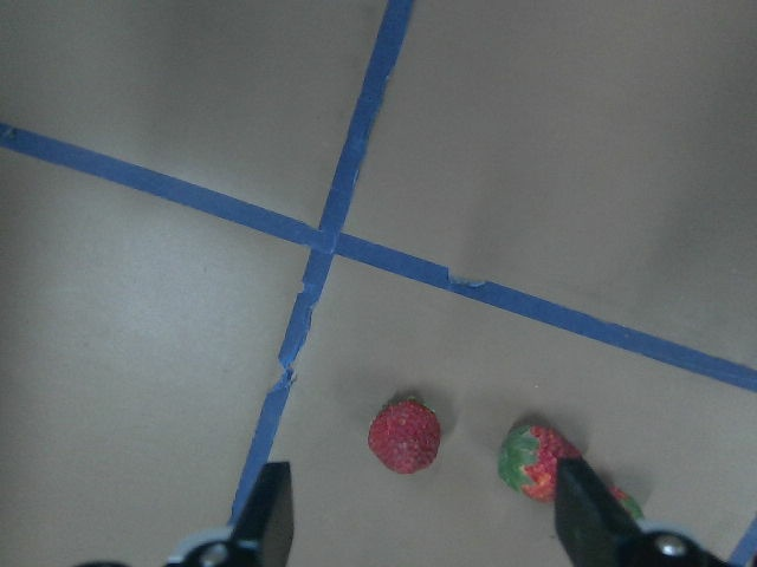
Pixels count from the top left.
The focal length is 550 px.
Prompt: What distance separates the strawberry at 406,431 from the camera in m? No need to be exact.
Response: 0.23 m

Prompt: Do you know how wide the strawberry at 406,431 is in m? No need to be exact.
Response: 0.03 m

